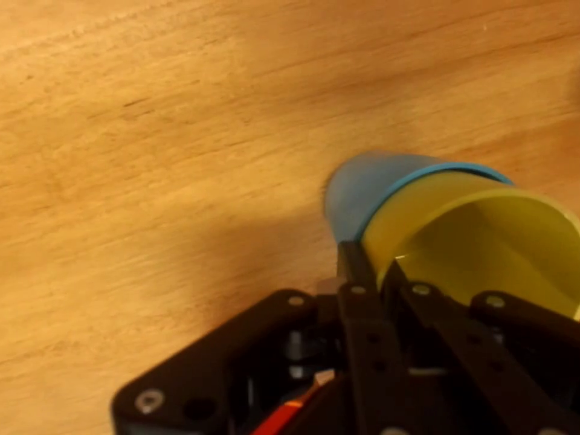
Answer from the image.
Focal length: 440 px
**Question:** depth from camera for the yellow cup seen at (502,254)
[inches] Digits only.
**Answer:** 7.2

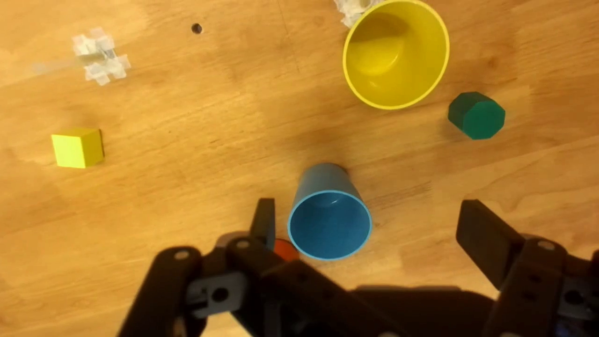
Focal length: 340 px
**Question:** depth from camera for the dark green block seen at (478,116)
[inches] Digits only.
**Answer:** 12.3

